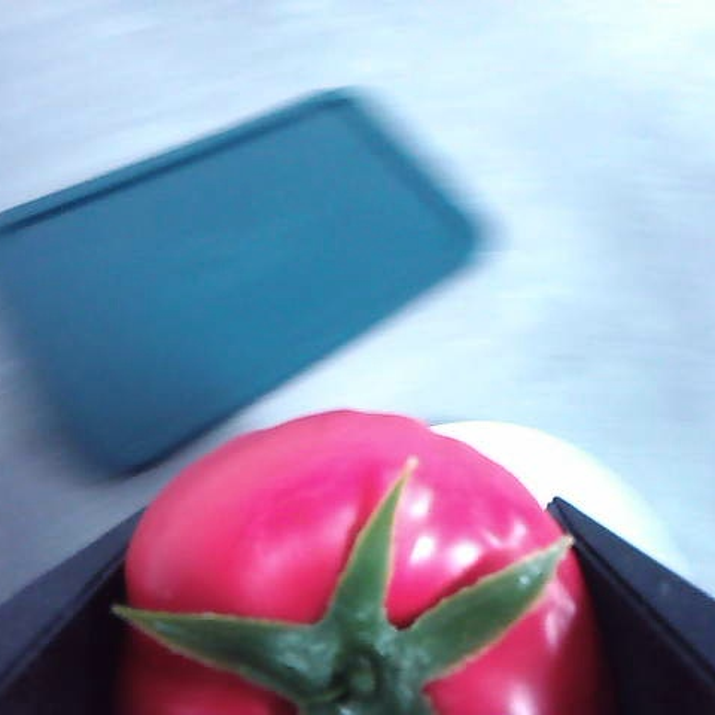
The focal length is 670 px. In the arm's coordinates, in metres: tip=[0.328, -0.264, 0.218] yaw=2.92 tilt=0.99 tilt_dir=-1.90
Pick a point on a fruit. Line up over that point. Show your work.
Fruit: at (362, 566)
Going straight down, the gripper lands at: (363, 520)
Gap right in the picture ~ -0.004 m
Gap up in the picture ~ -0.017 m
Picture right, in the arm's axes = (cos(yaw), sin(yaw)) = (cos(2.92), sin(2.92)) = (-0.976, 0.220)
Picture up, in the arm's axes = (-sin(yaw), cos(yaw)) = (-0.220, -0.976)
Move = gap right * picture right + gap up * picture up = -0.004 * (-0.976, 0.220) + (-0.017) * (-0.220, -0.976) = (0.008, 0.016) m
New position = tip + move = (0.328, -0.264) + (0.008, 0.016) = (0.336, -0.248) m
Length of the move = sqrt(0.008**2 + 0.016**2) = 0.018 m
Already lined up (within 0.02 m)? 0.018 < 0.02, so yes
